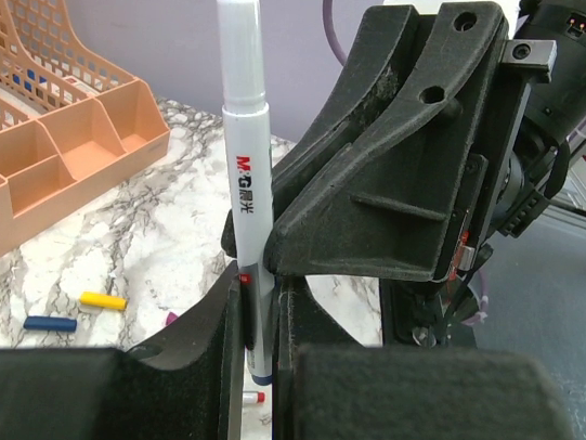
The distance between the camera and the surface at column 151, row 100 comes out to 22.4 in.
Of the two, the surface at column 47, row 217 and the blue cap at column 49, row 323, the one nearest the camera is the blue cap at column 49, row 323.
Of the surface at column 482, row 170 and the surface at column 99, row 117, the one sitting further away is the surface at column 99, row 117.
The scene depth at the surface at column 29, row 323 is 14.4 in.
